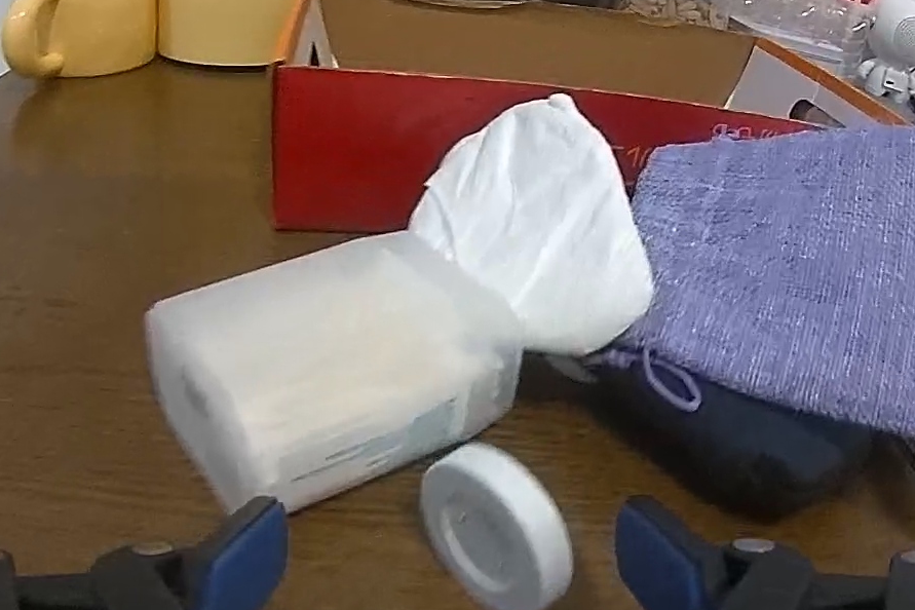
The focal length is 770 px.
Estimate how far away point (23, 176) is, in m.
0.343
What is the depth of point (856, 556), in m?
0.194
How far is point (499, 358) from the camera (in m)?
0.205
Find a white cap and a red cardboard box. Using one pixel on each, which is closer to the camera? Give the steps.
White cap: pixel (494, 523), depth ≈ 15.6 cm
Red cardboard box: pixel (385, 78), depth ≈ 27.9 cm
Compare the depths: 15.6 < 27.9
Answer: white cap
